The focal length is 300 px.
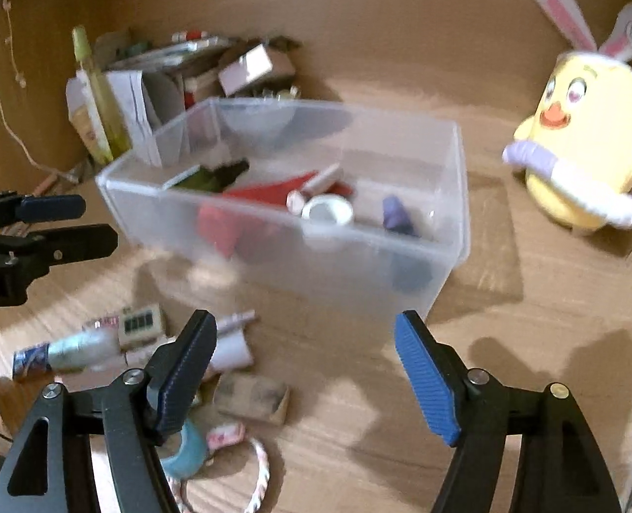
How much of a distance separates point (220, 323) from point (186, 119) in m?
0.20

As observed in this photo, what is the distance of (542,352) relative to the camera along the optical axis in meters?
0.16

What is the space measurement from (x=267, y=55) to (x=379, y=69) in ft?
0.45

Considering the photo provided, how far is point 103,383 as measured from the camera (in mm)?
142

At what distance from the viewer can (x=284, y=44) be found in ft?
1.03

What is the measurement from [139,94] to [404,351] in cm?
34.9

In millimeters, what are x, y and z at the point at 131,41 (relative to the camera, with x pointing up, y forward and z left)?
(377, 361, 324)

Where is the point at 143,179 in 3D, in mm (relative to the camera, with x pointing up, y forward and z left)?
(66, 228, 150)

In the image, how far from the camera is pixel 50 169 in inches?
13.48

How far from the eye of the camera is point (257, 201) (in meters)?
0.24

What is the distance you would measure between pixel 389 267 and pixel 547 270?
169 millimetres

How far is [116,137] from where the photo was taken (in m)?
0.32

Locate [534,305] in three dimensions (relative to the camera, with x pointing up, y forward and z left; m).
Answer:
(-0.039, 0.183, -0.163)

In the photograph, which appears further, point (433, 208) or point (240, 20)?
point (240, 20)

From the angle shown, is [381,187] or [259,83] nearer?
[381,187]

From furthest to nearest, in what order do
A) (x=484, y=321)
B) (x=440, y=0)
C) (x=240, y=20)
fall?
(x=240, y=20), (x=440, y=0), (x=484, y=321)

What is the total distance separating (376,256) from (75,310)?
242 mm

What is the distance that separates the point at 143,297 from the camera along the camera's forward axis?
207 millimetres

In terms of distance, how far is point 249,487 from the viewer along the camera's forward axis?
0.397 feet

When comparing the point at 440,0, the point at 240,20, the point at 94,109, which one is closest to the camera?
the point at 440,0

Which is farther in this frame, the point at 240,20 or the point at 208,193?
the point at 240,20

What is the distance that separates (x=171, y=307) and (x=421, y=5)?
15.44 inches

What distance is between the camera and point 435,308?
7.54 inches
